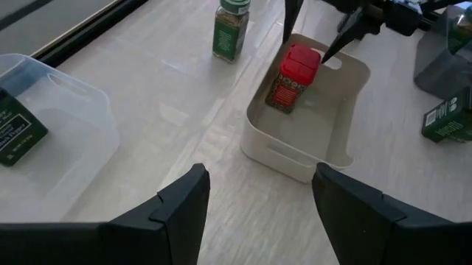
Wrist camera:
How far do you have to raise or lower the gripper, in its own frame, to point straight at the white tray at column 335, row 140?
Down: 7.7 cm
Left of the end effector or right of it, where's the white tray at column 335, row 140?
Right
